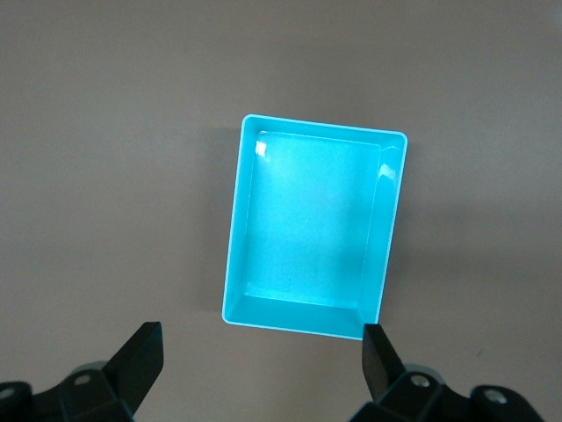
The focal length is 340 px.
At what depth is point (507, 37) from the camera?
56.5cm

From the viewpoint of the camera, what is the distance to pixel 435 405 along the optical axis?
0.096 m

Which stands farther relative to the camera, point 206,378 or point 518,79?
point 206,378

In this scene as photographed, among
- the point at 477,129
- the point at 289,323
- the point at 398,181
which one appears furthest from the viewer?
the point at 477,129

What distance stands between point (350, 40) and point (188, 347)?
62.5cm

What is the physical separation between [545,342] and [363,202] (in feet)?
1.423

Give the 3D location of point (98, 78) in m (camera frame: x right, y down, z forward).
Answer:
(-0.322, -0.236, 0.587)

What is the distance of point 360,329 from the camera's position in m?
0.556

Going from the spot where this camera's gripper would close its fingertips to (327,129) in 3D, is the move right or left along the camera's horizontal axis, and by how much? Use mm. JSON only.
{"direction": "right", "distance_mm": 77}

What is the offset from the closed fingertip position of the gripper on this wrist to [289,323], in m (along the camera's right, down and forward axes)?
(0.019, 0.114, 0.384)

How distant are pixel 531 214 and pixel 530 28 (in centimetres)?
31.2

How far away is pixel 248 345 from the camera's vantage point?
0.641 meters

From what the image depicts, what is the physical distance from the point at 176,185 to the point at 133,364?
0.512 m

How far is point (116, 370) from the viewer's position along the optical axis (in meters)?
0.115

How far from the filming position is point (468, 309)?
0.624 meters

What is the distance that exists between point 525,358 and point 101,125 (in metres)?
0.886

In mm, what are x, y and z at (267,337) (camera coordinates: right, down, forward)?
(-31, 230, 638)

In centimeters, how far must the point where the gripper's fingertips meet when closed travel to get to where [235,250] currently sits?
39.8

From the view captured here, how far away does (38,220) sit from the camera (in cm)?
62.0

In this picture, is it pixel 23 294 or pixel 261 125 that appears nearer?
pixel 261 125

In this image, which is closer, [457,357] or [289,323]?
[289,323]

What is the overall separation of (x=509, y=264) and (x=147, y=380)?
2.182 feet

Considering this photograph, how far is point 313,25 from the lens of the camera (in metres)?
0.569

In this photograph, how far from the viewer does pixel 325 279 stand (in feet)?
2.041

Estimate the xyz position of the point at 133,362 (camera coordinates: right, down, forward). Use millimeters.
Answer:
(-55, 54, 124)

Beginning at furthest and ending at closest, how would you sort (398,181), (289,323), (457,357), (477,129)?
(457,357), (477,129), (289,323), (398,181)

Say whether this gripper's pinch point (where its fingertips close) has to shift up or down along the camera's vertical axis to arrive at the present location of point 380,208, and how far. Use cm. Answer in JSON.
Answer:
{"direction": "up", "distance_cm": 7.2}
